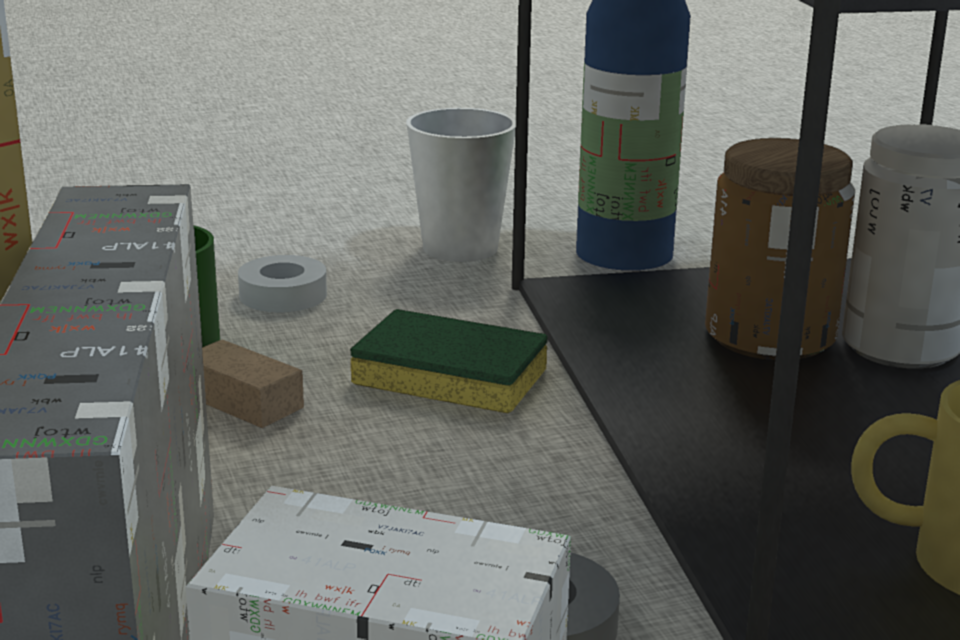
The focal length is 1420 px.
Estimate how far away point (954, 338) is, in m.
0.902
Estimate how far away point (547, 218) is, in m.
1.183
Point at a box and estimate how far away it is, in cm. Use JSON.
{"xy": [250, 384], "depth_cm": 83.2}
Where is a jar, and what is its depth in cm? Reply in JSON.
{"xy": [764, 245], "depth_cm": 88.3}
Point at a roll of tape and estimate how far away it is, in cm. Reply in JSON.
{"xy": [282, 283], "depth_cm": 99.4}
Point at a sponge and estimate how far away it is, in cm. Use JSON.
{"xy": [450, 360], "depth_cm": 86.8}
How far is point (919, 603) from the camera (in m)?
0.671
